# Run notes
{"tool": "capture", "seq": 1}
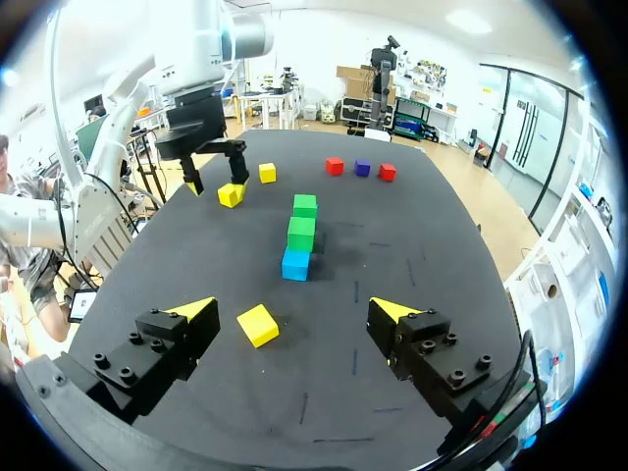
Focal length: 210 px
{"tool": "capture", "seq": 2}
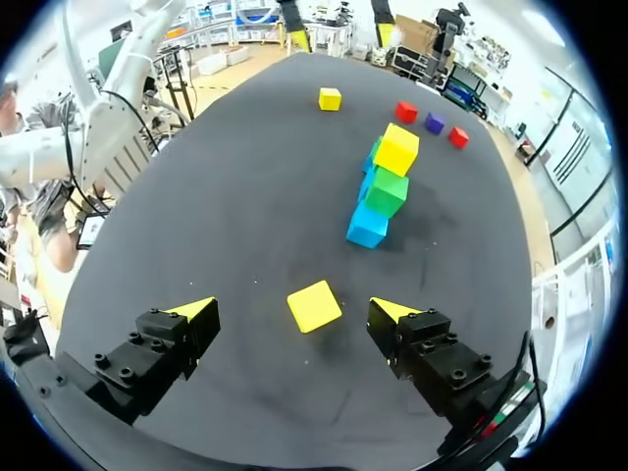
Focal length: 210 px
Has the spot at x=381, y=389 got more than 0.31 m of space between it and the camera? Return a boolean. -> false
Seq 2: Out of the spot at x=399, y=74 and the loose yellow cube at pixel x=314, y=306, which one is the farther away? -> spot at x=399, y=74
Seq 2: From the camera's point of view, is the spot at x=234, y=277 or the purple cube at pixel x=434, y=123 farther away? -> purple cube at pixel x=434, y=123
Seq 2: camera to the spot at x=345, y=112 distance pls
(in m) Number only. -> 0.31
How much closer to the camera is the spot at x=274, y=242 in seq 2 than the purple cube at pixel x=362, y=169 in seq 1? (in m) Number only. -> 0.25
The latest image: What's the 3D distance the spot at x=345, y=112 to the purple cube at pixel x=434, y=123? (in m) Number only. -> 0.18
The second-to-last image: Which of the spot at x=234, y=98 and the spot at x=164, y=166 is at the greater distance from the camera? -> spot at x=234, y=98
